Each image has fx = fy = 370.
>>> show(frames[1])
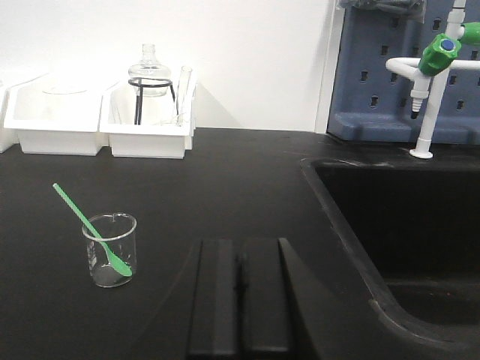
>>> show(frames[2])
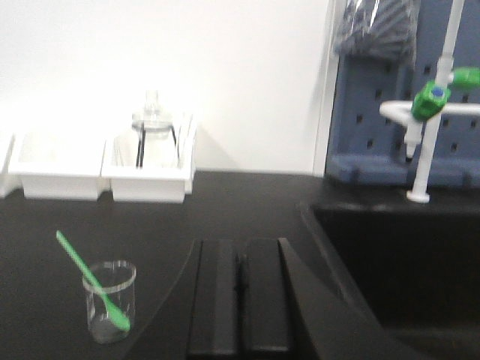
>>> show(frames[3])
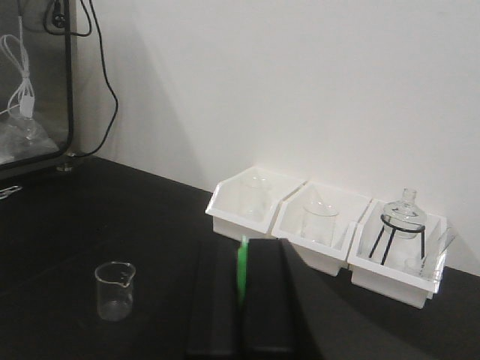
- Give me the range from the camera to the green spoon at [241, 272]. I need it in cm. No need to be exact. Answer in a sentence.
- The image puts the green spoon at [241, 272] at a depth of 10 cm.
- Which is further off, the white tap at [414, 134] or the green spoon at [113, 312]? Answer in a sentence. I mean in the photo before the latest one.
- Between the white tap at [414, 134] and the green spoon at [113, 312], the object deeper in the scene is the white tap.
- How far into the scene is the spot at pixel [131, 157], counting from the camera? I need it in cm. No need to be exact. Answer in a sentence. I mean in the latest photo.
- The estimated depth of the spot at pixel [131, 157] from the camera is 122 cm.
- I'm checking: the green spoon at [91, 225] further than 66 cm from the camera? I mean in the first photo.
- no
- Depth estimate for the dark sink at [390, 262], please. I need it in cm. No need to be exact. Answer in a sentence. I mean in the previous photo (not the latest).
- The z-distance from the camera to the dark sink at [390, 262] is 75 cm.
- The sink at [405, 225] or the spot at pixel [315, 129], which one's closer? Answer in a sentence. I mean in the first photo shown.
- Looking at the spot at pixel [315, 129] and the sink at [405, 225], the camera sits closer to the sink at [405, 225].
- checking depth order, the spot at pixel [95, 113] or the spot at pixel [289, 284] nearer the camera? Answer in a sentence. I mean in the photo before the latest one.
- Weighing the spot at pixel [95, 113] against the spot at pixel [289, 284] for camera distance, the nearer is the spot at pixel [289, 284].
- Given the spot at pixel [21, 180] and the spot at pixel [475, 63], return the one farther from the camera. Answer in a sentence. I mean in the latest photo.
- For the spot at pixel [21, 180] versus the spot at pixel [475, 63], the deeper object is the spot at pixel [21, 180].
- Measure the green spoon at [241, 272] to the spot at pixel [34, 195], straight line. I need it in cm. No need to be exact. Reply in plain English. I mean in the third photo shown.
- Straight-line distance, the green spoon at [241, 272] to the spot at pixel [34, 195]: 100 cm.
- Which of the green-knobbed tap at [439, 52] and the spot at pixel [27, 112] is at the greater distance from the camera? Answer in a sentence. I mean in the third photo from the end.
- For the green-knobbed tap at [439, 52] versus the spot at pixel [27, 112], the deeper object is the spot at pixel [27, 112].
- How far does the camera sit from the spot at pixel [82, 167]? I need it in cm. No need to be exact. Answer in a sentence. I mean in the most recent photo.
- The z-distance from the camera to the spot at pixel [82, 167] is 118 cm.
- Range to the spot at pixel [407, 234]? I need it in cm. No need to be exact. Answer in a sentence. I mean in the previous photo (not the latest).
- In camera coordinates, the spot at pixel [407, 234] has a depth of 73 cm.
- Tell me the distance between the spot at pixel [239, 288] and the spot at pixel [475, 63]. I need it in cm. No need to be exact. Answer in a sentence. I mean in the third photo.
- From the spot at pixel [239, 288] to the spot at pixel [475, 63] it is 83 cm.
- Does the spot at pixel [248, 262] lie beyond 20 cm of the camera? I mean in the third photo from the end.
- no
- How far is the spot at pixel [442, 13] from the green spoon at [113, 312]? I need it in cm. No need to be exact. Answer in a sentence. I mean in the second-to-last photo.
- The spot at pixel [442, 13] and the green spoon at [113, 312] sit about 86 cm from each other.
